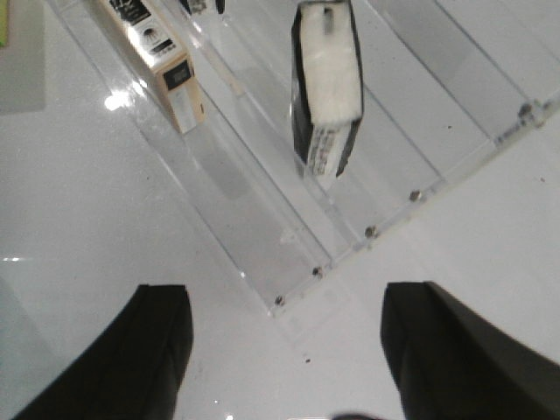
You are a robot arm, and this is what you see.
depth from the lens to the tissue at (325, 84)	17.4 centimeters
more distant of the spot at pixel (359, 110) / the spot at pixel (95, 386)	the spot at pixel (359, 110)
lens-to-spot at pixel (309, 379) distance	29.0 centimeters
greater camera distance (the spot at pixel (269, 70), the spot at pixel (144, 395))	the spot at pixel (269, 70)
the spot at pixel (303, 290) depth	30.2 centimeters
